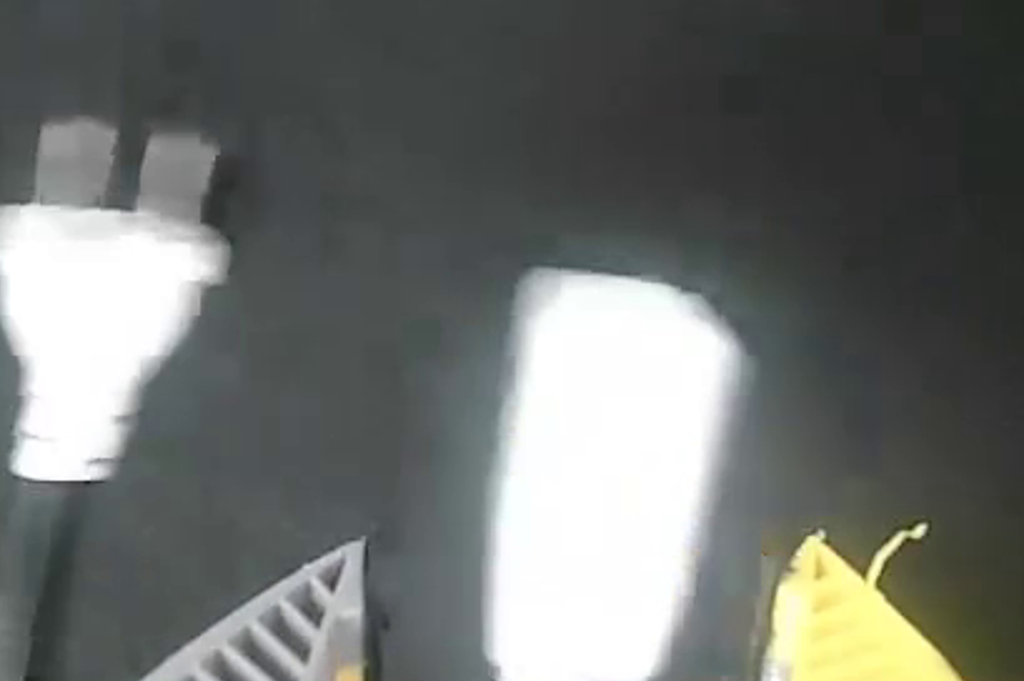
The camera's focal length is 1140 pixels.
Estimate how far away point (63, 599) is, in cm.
17.4
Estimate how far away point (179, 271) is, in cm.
16.3
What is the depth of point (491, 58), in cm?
15.8
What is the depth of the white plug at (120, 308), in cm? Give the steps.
Real size ≈ 2.9 cm
Edge pixels: (3, 325), (199, 298)
Apparent size = √((199 - 3)² + (325 - 298)²) = 198 px
Depth = focal length · real size / apparent size = 1140 · 2.9 / 198 = 16.7 cm
